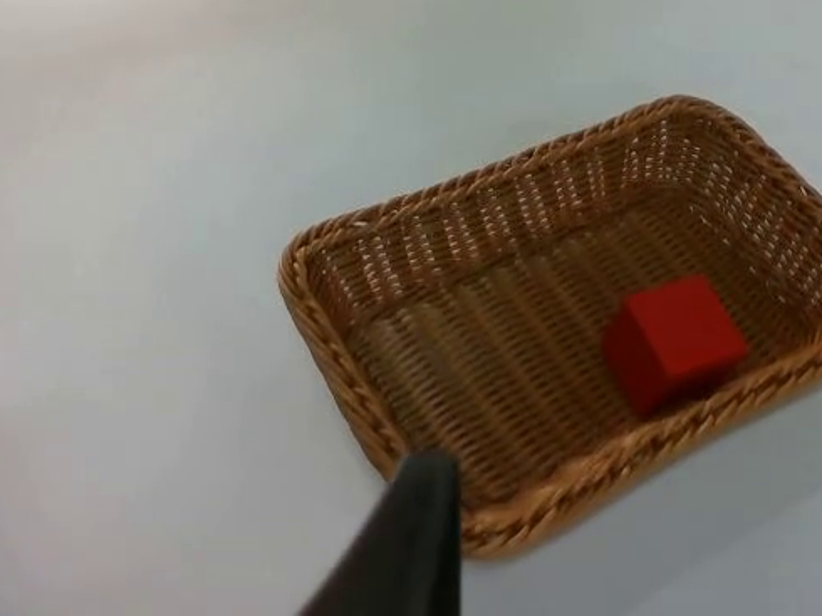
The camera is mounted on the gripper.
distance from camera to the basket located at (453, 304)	57.0 cm
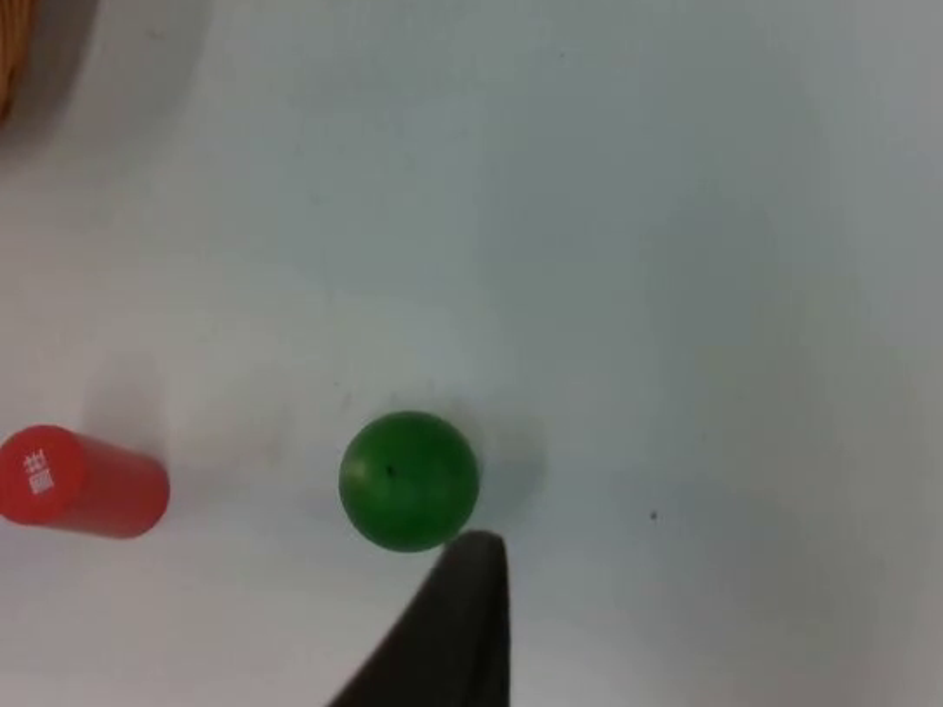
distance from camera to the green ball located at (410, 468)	31.9 cm
